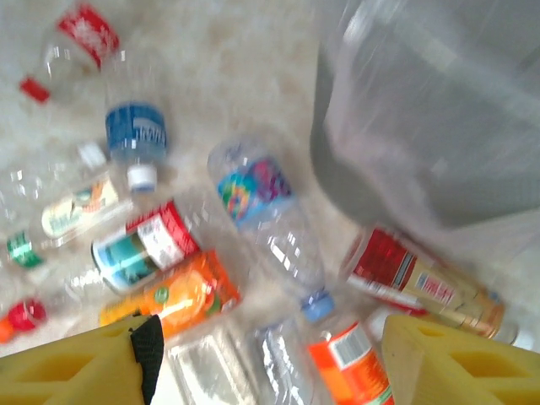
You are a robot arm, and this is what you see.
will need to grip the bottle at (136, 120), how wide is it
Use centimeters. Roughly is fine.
6cm
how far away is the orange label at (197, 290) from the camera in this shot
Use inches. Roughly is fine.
12in
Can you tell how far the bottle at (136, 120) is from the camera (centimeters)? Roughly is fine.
35cm
